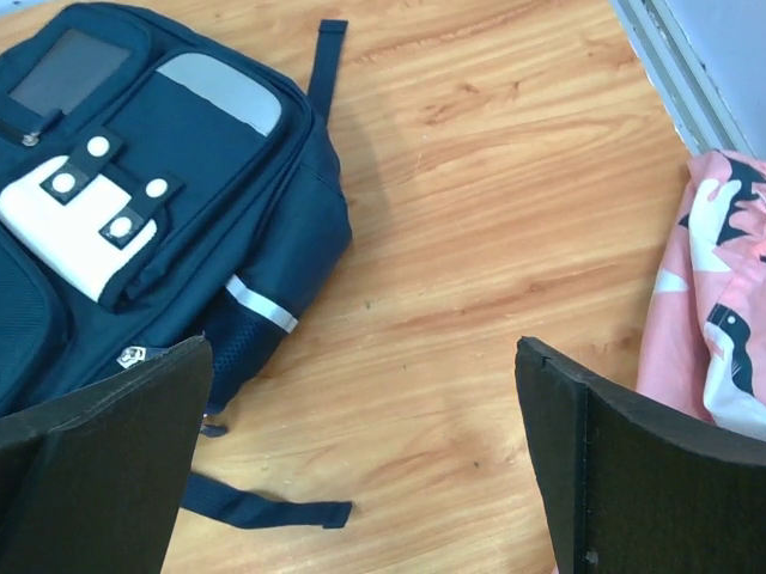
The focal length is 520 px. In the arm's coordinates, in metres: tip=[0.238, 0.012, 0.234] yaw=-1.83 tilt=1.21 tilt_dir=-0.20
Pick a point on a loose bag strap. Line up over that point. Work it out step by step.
Loose bag strap: pixel (251, 508)
Going straight down, the gripper lands at: (422, 418)
Offset right in the picture ≈ -0.118 m
Offset up in the picture ≈ -0.059 m
Picture right, in the arm's axes = (cos(yaw), sin(yaw)) = (cos(-1.83), sin(-1.83)) = (-0.256, -0.967)
Picture up, in the arm's axes = (-sin(yaw), cos(yaw)) = (0.967, -0.256)
Move = offset right × picture right + offset up × picture up = -0.118 × (-0.256, -0.967) + (-0.059) × (0.967, -0.256) = (-0.027, 0.129) m
New position = tip + move = (0.238, 0.012) + (-0.027, 0.129) = (0.211, 0.141) m
Length of the move = √((-0.027)² + 0.129²) = 0.132 m
Lined up before moving (within 0.02 m)? 0.132 ≥ 0.02, so no
